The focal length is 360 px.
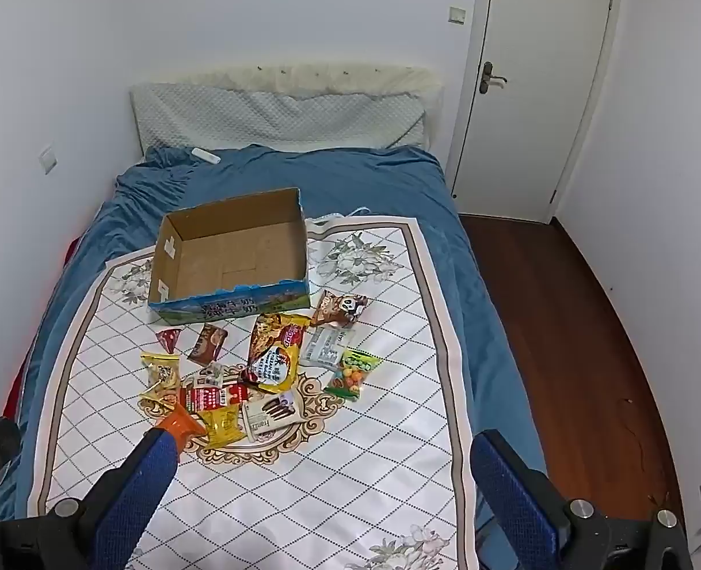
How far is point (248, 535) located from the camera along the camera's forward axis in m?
0.435

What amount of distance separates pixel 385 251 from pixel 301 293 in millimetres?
218

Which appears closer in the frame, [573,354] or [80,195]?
[80,195]

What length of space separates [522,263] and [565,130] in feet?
3.150

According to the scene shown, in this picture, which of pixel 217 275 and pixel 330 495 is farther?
pixel 217 275

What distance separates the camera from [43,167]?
3.068 feet

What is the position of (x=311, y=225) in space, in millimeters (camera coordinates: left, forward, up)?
(93, 861, 146)

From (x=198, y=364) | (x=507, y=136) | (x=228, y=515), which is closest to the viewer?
(x=228, y=515)

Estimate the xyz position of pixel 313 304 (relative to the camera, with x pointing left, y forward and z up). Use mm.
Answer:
(76, 732, -39)

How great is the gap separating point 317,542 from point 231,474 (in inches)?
7.36

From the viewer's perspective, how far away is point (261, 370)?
64.5 centimetres

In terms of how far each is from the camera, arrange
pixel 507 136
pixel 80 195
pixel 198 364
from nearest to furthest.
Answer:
pixel 198 364
pixel 80 195
pixel 507 136

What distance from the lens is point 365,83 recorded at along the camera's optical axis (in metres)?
1.347

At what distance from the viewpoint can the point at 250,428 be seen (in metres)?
0.575

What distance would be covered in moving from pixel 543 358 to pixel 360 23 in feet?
5.935

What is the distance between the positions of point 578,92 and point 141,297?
6.602 ft

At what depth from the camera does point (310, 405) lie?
601 millimetres

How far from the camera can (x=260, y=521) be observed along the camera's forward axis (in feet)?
1.486

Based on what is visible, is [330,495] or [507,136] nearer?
[330,495]

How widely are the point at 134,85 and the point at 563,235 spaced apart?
8.145ft

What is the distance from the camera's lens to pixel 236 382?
63.3 centimetres

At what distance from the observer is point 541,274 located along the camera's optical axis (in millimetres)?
2137

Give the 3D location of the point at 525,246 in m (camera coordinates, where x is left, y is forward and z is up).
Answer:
(-1.159, 2.154, 0.282)
